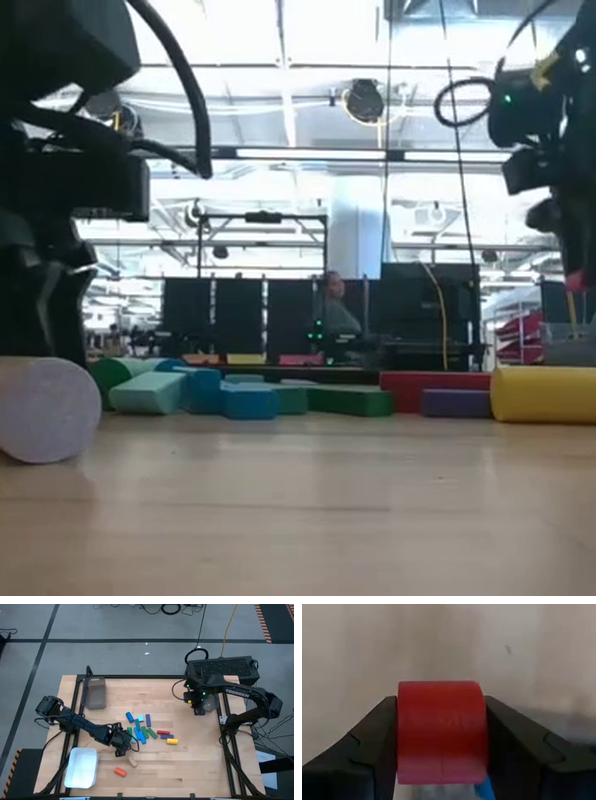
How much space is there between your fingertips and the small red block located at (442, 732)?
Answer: roughly 20 millimeters
